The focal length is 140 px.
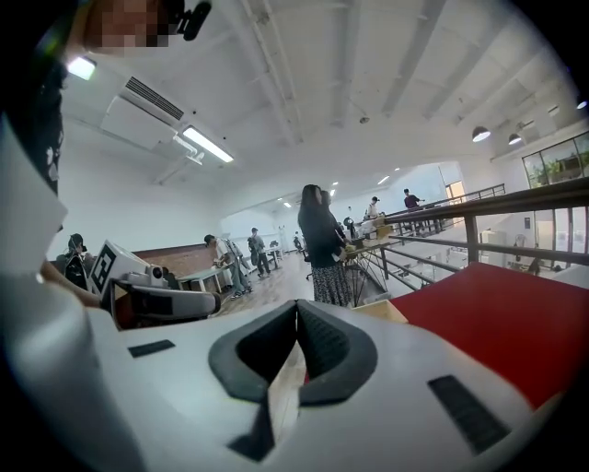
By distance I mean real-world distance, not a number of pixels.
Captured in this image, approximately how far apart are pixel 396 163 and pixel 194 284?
6257 mm

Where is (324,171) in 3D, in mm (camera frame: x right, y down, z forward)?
(801, -1635, 3600)

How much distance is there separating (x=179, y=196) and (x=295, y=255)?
4282 mm

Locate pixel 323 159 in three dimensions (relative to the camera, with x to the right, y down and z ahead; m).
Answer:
(0.774, -1.960, 3.522)

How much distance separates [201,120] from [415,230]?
5724mm

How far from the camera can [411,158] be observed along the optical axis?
10.435ft

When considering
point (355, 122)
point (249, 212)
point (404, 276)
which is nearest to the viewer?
point (404, 276)

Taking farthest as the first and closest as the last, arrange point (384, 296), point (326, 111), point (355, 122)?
point (355, 122)
point (326, 111)
point (384, 296)

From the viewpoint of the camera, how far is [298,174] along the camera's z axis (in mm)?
3661

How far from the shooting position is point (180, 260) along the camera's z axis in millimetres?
2639

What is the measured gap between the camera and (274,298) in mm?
2620

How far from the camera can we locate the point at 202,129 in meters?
2.051

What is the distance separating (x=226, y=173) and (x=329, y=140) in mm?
3130

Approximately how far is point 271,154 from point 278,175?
25.43 inches

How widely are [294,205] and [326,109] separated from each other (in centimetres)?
305.4

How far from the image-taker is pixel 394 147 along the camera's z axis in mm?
3191

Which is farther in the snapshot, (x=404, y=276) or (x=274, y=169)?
(x=274, y=169)

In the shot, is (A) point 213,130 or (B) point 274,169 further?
(B) point 274,169

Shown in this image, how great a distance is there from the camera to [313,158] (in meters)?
3.528

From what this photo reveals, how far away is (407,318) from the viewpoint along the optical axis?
1.097 ft

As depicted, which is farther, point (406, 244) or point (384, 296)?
point (406, 244)

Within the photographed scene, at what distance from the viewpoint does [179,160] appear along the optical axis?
195.6cm

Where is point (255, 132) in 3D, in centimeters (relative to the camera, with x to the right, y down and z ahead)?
(-90.7, -224.6, 268.8)
